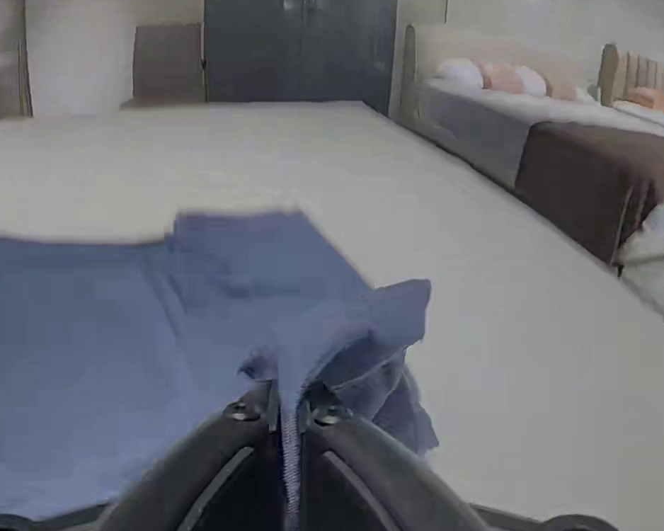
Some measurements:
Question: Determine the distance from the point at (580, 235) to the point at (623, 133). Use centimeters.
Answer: I get 75.7 cm.

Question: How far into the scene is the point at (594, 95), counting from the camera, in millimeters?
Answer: Roughly 3344 mm from the viewpoint.

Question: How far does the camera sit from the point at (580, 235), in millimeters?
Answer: Somewhere near 1441 mm.

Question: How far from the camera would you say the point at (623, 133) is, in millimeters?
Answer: I'd estimate 1651 mm.

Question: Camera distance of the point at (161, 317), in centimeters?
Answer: It's roughly 35.4 cm from the lens.

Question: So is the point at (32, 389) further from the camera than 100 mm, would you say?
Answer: Yep

